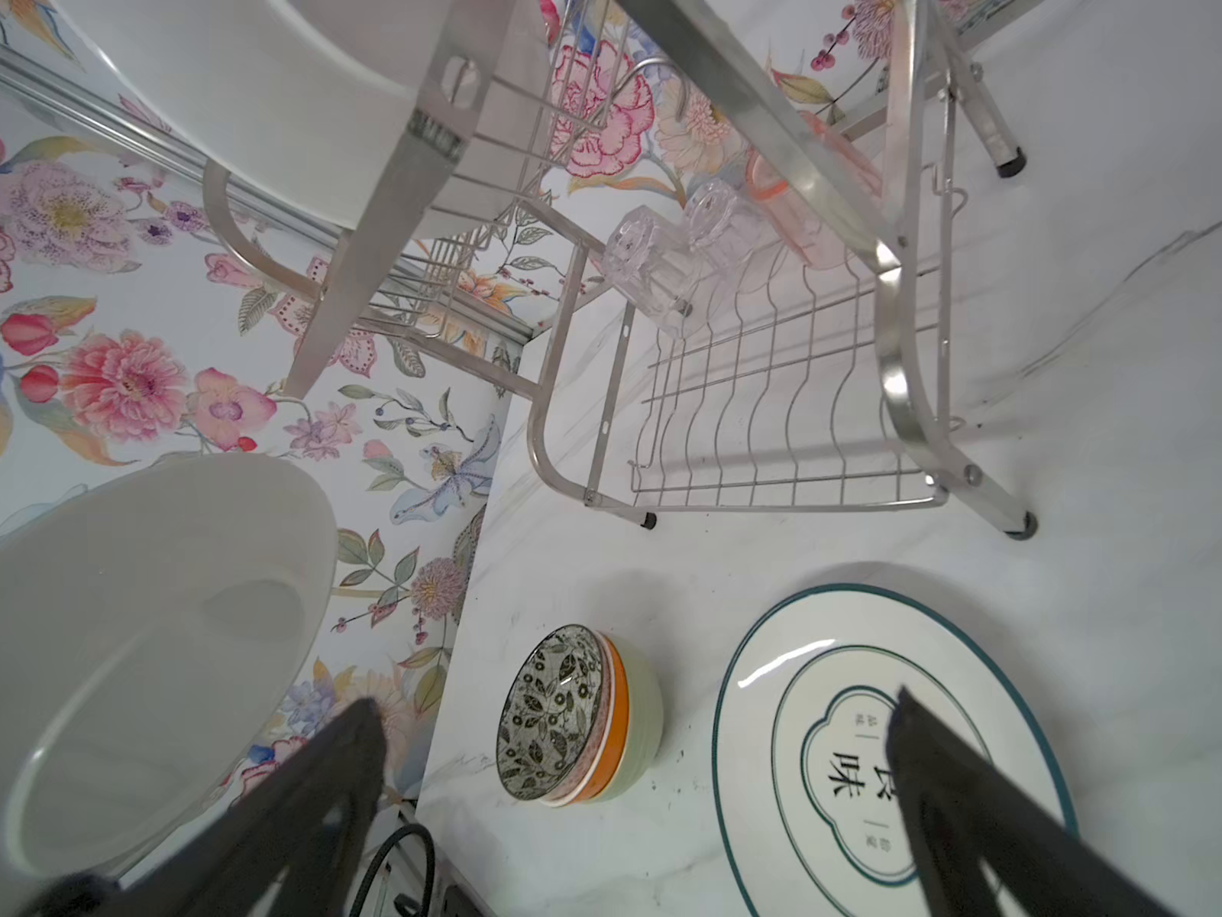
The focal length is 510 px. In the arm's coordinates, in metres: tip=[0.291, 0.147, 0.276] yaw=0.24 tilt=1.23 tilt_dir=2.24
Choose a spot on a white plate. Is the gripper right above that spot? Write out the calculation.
White plate: at (111, 651)
Where the gripper would land: (1035, 756)
Offset right in the picture ~ -0.178 m
Offset up in the picture ~ 0.028 m
Picture right, in the arm's axes = (cos(yaw), sin(yaw)) = (cos(0.24), sin(0.24)) = (0.971, 0.238)
Picture up, in the arm's axes = (-sin(yaw), cos(yaw)) = (-0.238, 0.971)
Move = offset right * picture right + offset up * picture up = -0.178 * (0.971, 0.238) + 0.028 * (-0.238, 0.971) = (-0.180, -0.015) m
Goal = tip + move = (0.291, 0.147) + (-0.180, -0.015) = (0.111, 0.132) m
Length of the move = sqrt((-0.180)**2 + (-0.015)**2) = 0.181 m
Lined up (within 0.02 m)? 0.181 >= 0.02, so no
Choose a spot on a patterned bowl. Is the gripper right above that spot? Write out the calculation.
Patterned bowl: at (550, 711)
Where the gripper would land: (1035, 756)
Offset right in the picture ~ -0.331 m
Offset up in the picture ~ 0.040 m
Picture right, in the arm's axes = (cos(yaw), sin(yaw)) = (cos(0.24), sin(0.24)) = (0.971, 0.238)
Picture up, in the arm's axes = (-sin(yaw), cos(yaw)) = (-0.238, 0.971)
Move = offset right * picture right + offset up * picture up = -0.331 * (0.971, 0.238) + 0.040 * (-0.238, 0.971) = (-0.331, -0.040) m
Goal = tip + move = (0.291, 0.147) + (-0.331, -0.040) = (-0.040, 0.107) m
Length of the move = sqrt((-0.331)**2 + (-0.040)**2) = 0.333 m
Lined up (within 0.02 m)? 0.333 >= 0.02, so no
